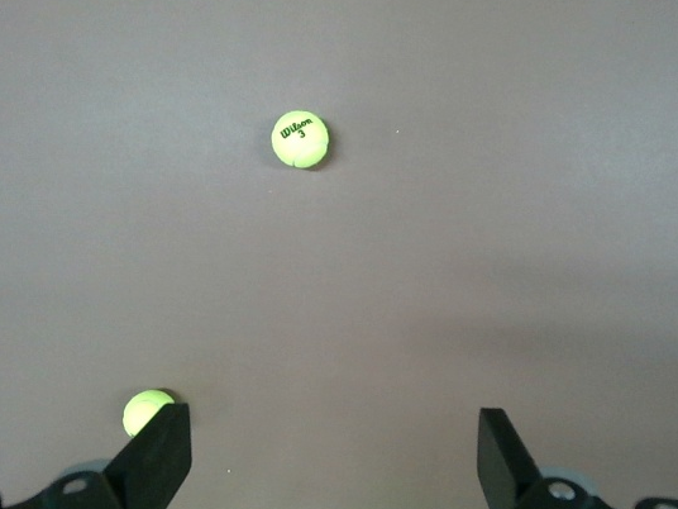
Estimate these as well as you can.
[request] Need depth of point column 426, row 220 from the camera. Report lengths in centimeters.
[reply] It's 64.4 cm away.
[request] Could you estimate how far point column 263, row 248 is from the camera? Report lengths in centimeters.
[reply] 66.4 cm, roughly.
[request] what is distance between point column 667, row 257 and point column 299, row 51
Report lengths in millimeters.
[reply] Around 555 mm, point to point.
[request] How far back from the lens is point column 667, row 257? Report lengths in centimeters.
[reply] Close to 62.7 cm.
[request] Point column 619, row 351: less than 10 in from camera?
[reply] No
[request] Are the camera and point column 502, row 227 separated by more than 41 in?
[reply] No
